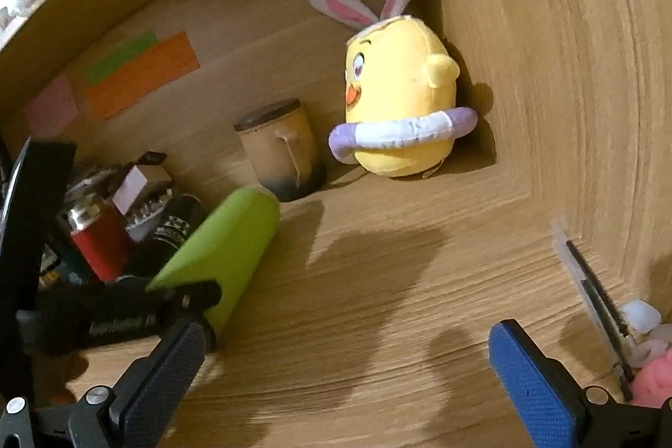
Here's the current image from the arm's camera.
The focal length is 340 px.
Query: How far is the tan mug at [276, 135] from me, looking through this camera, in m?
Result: 0.376 m
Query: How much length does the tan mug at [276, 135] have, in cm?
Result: 12.1 cm
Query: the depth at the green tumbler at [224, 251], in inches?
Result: 10.5 in
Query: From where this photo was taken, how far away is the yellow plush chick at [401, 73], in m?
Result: 0.294 m
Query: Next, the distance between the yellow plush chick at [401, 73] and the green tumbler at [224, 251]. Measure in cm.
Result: 22.7 cm
